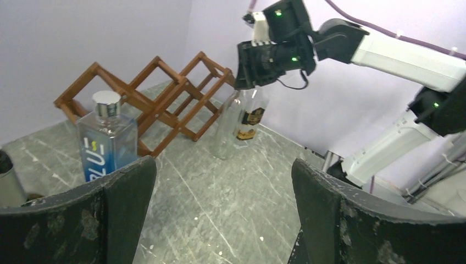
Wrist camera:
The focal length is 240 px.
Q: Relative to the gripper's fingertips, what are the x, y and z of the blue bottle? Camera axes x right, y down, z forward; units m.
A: -0.160, -0.024, 0.165
